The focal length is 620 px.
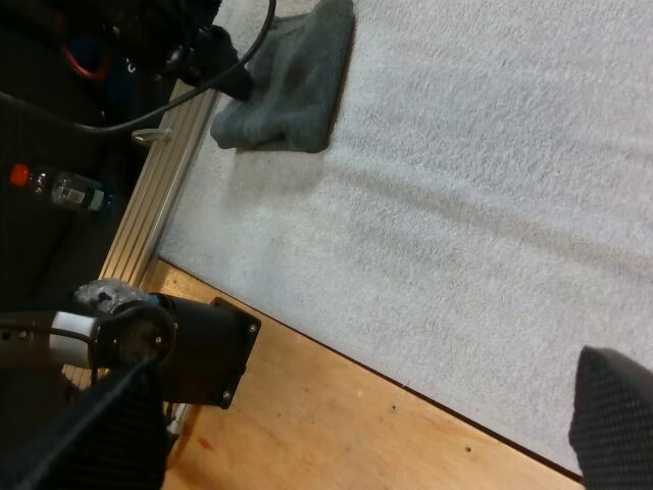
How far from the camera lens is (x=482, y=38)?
20.37 inches

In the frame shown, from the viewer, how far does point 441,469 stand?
17.81 inches

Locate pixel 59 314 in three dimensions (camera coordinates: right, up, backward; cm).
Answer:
(-19.5, -4.3, -44.6)

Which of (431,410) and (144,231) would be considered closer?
(431,410)

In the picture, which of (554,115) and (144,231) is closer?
(554,115)

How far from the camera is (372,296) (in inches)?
20.89

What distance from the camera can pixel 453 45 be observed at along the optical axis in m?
0.54

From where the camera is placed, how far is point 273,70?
671 millimetres

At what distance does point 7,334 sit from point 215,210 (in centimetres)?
30.0

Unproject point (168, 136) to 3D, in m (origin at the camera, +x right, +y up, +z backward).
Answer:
(-0.210, 0.151, -0.794)

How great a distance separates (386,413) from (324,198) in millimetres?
213

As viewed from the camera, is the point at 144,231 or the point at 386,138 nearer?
the point at 386,138

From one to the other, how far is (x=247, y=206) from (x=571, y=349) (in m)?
0.38

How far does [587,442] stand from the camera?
105mm

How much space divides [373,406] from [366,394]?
0.01 metres

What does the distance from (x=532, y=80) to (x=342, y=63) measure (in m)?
0.21

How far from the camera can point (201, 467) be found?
2.039 ft

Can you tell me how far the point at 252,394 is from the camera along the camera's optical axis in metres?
0.60

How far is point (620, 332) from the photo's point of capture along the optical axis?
0.39 meters

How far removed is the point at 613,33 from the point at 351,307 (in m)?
0.29

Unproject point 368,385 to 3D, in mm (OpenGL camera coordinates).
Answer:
(29, -108, -512)
